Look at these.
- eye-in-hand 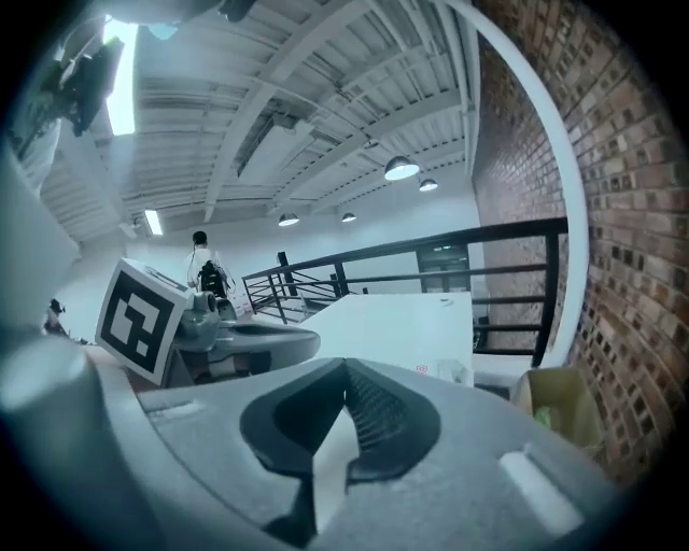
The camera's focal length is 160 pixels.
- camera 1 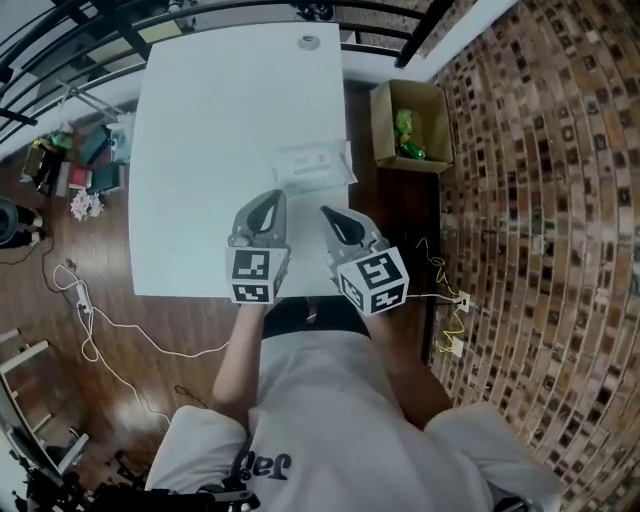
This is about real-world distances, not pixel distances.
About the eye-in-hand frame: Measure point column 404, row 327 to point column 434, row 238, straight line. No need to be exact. ~2 feet.
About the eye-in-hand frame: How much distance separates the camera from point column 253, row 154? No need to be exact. ~6 feet.
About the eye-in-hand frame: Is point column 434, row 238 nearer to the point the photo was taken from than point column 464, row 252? Yes.
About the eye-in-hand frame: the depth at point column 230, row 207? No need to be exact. ~13 feet.
